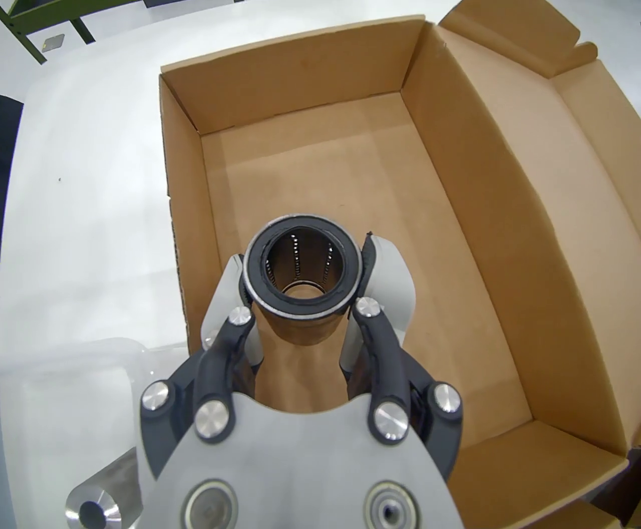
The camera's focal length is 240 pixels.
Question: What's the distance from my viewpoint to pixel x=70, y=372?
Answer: 0.178 m

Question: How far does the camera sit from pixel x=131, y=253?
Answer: 0.202 m

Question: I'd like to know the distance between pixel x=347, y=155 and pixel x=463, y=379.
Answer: 0.203 m

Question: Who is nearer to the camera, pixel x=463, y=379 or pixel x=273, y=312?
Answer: Pixel x=273, y=312

